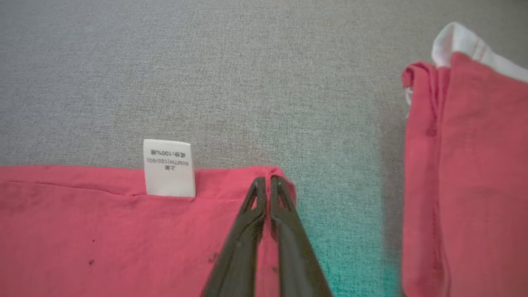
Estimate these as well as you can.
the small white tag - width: 2.7 cm
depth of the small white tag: 10.7 cm
